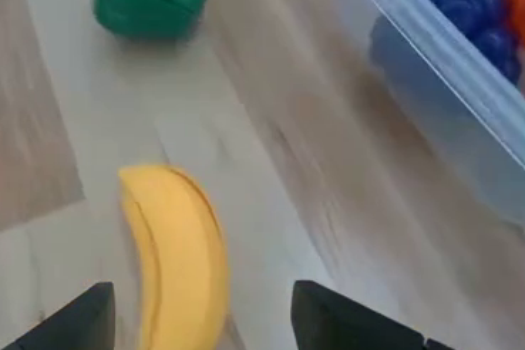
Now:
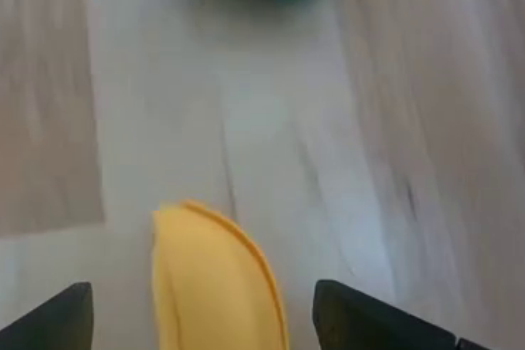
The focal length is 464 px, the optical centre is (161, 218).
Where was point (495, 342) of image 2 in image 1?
[354, 212]
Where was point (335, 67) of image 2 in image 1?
[217, 77]
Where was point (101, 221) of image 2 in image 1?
[83, 198]
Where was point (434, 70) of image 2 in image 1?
[278, 66]
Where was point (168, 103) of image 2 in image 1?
[115, 118]
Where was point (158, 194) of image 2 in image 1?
[119, 175]
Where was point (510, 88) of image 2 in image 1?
[324, 67]
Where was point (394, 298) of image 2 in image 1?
[286, 201]
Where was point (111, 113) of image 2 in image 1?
[77, 132]
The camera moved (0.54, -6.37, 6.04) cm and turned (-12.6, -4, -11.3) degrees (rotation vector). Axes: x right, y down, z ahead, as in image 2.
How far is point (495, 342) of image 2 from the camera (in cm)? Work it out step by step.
In image 1: (354, 212)
Lens distortion: small
Corrected for the turn = (354, 212) rotated by (12.6, 4, 11.3) degrees = (405, 151)
Shift in y = 151 - 342 = -191 px
Pixels from centre = 151 - 218 = -67 px
Depth = (focal length * move down - pixels from centre * move ahead) / shift = (464 * (-6.37) - (-67) * 6.04) / (-191) = (-2955.68 - (-404.68)) / (-191) = -2551 / (-191) = 13.4 cm
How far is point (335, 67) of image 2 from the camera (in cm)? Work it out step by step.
In image 1: (217, 77)
Lens distortion: small
Corrected for the turn = (217, 77) rotated by (12.6, 4, 11.3) degrees = (298, -27)
Shift in y = -27 - 67 = -94 px
Pixels from centre = -27 - 218 = -245 px
Depth = (focal length * move down - pixels from centre * move ahead) / shift = (464 * (-6.37) - (-245) * 6.04) / (-94) = (-2955.68 - (-1479.8)) / (-94) = -1475.88 / (-94) = 15.7 cm
